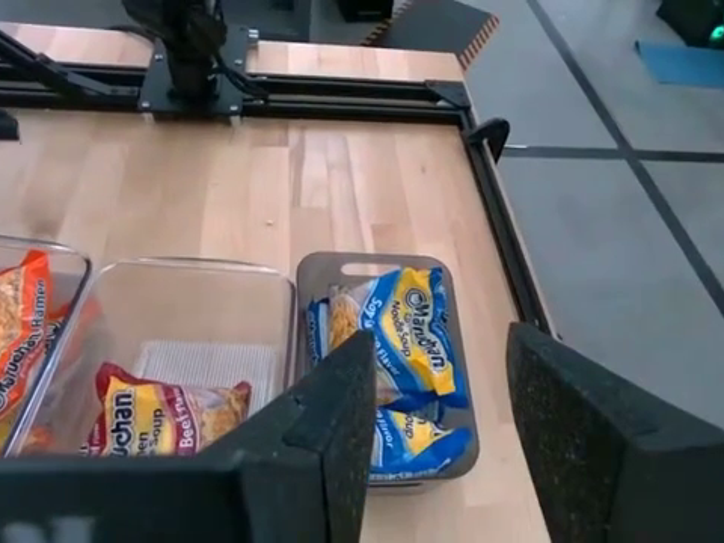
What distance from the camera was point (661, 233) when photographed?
1.821 meters

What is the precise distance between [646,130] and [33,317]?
252.1 centimetres

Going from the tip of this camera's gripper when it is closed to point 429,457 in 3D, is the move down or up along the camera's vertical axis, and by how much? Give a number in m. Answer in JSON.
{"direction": "down", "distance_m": 0.097}

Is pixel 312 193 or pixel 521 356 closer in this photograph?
pixel 521 356

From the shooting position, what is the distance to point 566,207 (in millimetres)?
1850

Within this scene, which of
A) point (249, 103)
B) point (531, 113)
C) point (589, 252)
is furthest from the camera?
point (531, 113)

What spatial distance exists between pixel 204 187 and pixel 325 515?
56.9 cm

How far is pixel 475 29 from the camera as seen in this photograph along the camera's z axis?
260.2cm

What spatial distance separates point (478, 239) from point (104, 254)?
40.7cm

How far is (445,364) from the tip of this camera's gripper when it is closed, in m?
0.264

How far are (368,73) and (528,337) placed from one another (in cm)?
72.8

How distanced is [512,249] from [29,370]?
46.2 centimetres

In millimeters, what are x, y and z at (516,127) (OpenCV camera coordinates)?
(682, -634, 2117)

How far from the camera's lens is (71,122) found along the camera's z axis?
2.062ft

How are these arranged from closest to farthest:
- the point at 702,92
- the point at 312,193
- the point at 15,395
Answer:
the point at 15,395, the point at 312,193, the point at 702,92

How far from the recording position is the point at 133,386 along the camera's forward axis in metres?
0.381

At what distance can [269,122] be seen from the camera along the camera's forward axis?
0.666m

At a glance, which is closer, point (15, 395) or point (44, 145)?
point (15, 395)

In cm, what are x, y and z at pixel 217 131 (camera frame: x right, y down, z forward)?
(-18.4, -18.0, 64.5)

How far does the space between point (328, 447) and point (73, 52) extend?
0.826 meters

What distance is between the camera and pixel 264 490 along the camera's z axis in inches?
1.62

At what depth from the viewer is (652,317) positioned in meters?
1.581

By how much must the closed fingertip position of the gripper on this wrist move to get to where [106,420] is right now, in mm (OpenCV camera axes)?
(-203, 90, 261)

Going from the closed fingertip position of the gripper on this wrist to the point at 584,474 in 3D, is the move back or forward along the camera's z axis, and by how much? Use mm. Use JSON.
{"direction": "back", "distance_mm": 38}

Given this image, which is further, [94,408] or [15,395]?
[94,408]

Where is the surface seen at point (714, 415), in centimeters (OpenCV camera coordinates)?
(104.8, 42.9, 139.0)

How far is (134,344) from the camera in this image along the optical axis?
457 millimetres
